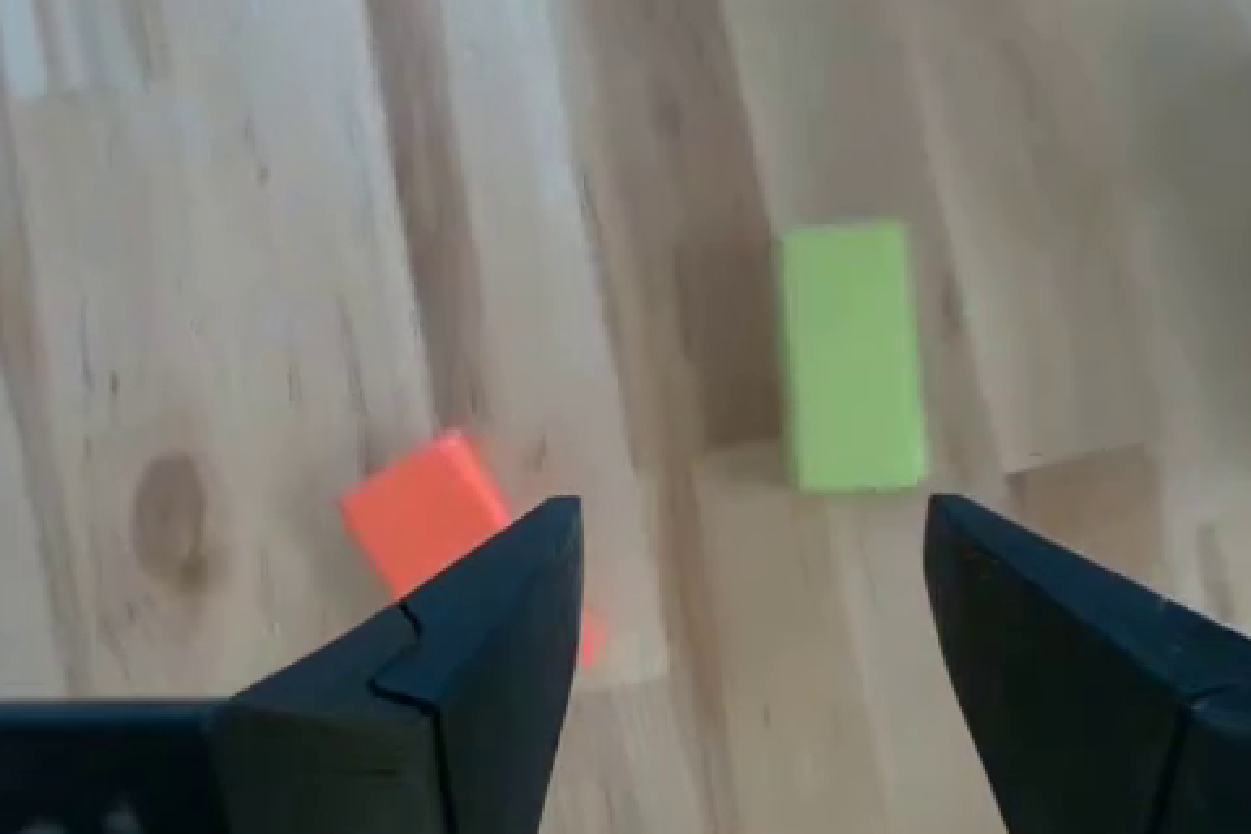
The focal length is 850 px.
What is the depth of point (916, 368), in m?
0.211
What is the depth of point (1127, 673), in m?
0.066
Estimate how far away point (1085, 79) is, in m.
0.219
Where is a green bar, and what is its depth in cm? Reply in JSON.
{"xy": [848, 350], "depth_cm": 19.5}
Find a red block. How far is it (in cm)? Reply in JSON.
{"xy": [439, 512], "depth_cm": 18.7}
